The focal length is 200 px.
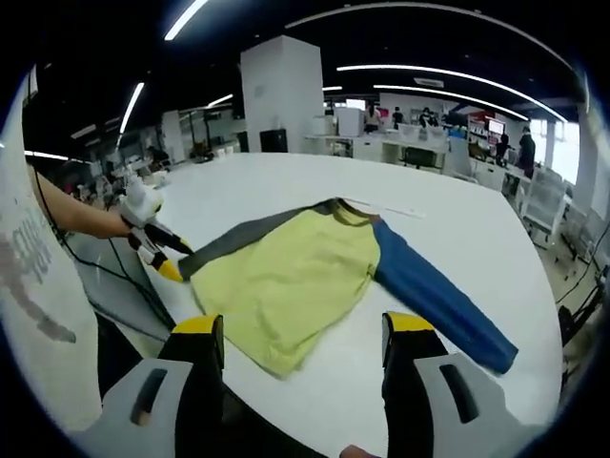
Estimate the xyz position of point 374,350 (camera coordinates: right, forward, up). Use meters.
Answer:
(0.092, 0.212, -0.156)

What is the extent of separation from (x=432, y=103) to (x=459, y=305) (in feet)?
27.206

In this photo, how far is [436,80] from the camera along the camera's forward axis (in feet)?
12.118

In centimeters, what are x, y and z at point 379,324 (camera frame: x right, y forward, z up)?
(10.9, 24.6, -13.6)

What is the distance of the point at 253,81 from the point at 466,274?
373.7cm

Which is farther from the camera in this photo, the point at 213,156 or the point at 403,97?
the point at 403,97

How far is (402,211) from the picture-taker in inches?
21.15

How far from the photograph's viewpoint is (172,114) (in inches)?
191.76

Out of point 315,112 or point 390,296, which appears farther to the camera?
point 315,112

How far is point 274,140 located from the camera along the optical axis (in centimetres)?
274.0

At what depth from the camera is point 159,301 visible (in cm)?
29.2

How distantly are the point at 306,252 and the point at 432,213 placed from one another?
0.412 meters

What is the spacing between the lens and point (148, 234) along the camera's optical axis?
12.75 inches

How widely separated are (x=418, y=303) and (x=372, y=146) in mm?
2357

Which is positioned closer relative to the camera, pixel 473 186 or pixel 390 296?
pixel 390 296

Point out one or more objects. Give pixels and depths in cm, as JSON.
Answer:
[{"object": "desk", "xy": [286, 191], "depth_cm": 73.1}]

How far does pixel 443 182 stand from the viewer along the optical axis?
76.1 centimetres

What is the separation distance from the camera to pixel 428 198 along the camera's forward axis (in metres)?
0.609
